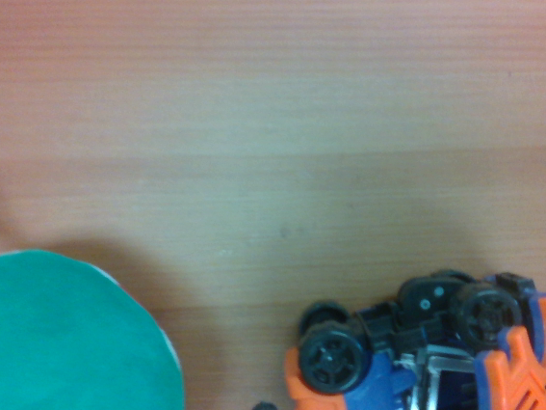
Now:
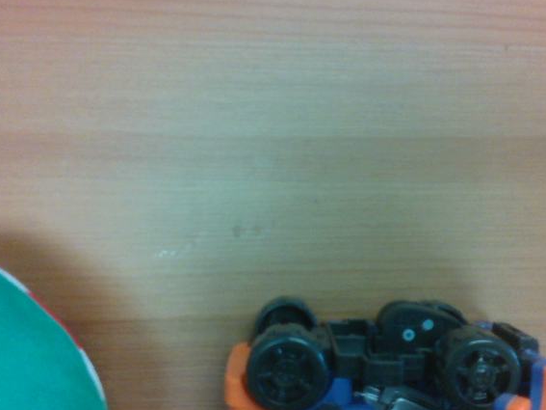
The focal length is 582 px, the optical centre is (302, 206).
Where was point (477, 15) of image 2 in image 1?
[483, 46]
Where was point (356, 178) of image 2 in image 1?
[383, 186]
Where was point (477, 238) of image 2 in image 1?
[489, 235]
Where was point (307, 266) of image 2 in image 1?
[343, 261]
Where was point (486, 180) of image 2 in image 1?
[496, 185]
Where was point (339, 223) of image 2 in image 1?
[370, 224]
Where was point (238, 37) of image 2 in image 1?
[281, 71]
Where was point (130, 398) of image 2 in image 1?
[198, 374]
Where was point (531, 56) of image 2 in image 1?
[531, 78]
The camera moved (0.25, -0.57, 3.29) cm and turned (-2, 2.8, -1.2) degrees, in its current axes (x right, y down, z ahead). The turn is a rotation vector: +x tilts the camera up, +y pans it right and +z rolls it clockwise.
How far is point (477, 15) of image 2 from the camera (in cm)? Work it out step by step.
Match in image 1: (483, 46)
Lens distortion: small
With the camera's turn undone = (483, 46) rotated by (2, -2.8, 1.2) degrees = (457, 30)
Parallax in x = 457 − 477 = -20 px
Pixels from centre = 457 − 302 = 155 px
Depth = (focal length × move right − pixels from centre × move ahead) / parallax = (582 × 0.25 − 155 × 3.29) / (-20) = (145.5 − 509.95) / (-20) = -364.45 / (-20) = 18.2 cm
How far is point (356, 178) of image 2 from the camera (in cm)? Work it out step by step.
Match in image 1: (383, 186)
Lens distortion: small
With the camera's turn undone = (383, 186) rotated by (2, -2.8, 1.2) degrees = (355, 167)
Parallax in y = 167 − 178 = -11 px
Pixels from centre = 167 − 206 = -39 px
Depth = (focal length × move down − pixels from centre × move ahead) / parallax = (582 × (-0.57) − (-39) × 3.29) / (-11) = (-331.74 − (-128.31)) / (-11) = -203.43 / (-11) = 18.5 cm
